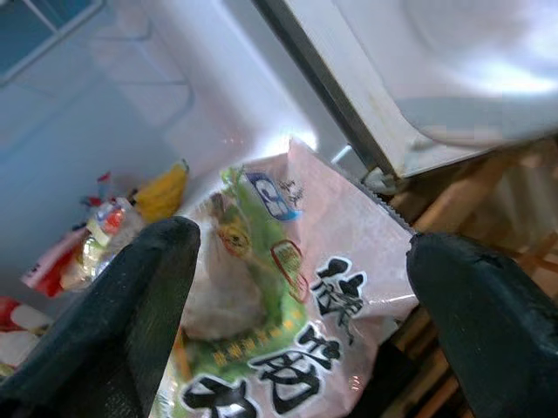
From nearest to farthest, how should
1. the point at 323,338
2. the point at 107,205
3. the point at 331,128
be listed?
the point at 323,338 < the point at 331,128 < the point at 107,205

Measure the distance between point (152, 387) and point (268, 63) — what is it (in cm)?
16.0

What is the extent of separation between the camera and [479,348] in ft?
0.238

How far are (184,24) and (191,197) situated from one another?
143 millimetres

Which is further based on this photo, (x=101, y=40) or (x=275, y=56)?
(x=101, y=40)

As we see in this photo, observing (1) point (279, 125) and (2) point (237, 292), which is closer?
(2) point (237, 292)

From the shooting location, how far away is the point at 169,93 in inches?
13.93

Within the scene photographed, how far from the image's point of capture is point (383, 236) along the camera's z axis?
118 millimetres

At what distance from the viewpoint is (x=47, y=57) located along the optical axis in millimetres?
325

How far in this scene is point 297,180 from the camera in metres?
0.182

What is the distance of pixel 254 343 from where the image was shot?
0.133 metres

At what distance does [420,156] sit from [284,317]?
8.4 centimetres

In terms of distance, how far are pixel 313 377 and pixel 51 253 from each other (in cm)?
24.0

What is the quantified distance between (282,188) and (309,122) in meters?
0.043

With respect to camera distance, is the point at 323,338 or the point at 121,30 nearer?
the point at 323,338

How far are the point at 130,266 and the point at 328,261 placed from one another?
0.084 m

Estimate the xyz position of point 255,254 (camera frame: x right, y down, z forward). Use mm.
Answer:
(-10, 22, 154)

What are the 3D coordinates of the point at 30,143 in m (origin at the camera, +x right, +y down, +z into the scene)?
(-0.230, -0.058, 0.327)

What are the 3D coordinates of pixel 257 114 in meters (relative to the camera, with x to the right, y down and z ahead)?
(-0.013, -0.062, 0.239)

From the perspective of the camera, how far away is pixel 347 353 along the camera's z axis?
0.119 meters

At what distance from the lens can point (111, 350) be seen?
0.056 meters

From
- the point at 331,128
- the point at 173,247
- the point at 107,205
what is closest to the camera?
the point at 173,247

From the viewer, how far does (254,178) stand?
17.5cm
